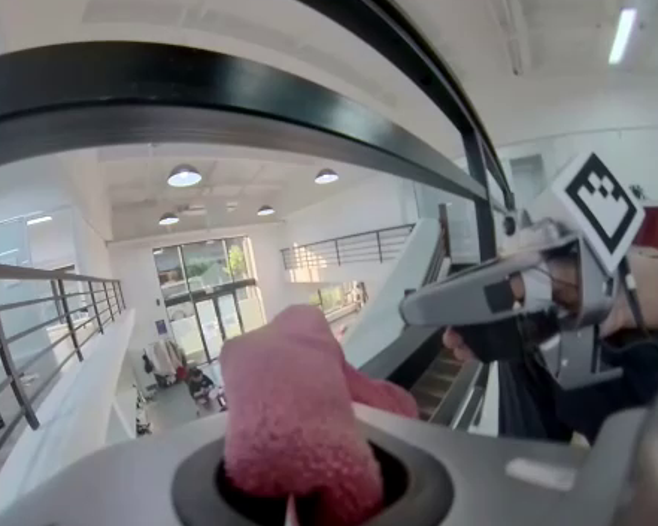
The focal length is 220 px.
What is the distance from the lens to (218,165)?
493.2 cm

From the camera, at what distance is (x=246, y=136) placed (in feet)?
0.331

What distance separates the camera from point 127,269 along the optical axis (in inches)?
189.80

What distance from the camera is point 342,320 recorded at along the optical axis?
7424 mm

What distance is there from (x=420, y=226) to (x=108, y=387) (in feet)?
15.753

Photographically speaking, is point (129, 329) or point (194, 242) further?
point (194, 242)

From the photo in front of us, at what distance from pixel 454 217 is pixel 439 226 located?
0.856 metres

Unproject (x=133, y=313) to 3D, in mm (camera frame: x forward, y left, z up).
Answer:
(4522, 5135, -1210)

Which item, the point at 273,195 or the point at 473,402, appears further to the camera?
the point at 273,195

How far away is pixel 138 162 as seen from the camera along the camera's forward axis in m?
3.323

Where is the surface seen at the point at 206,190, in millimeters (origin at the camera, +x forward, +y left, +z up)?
(5655, 3350, 2111)

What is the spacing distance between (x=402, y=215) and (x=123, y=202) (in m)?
7.094

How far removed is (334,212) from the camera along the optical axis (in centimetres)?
655.5

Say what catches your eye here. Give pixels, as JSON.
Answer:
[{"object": "handrail", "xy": [193, 85]}, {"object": "cloth", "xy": [285, 413]}]

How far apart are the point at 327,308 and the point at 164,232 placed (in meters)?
5.680

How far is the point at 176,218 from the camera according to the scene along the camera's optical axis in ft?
15.392

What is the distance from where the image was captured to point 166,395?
4588mm

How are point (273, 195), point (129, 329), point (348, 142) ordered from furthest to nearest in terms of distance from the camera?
point (273, 195) → point (129, 329) → point (348, 142)
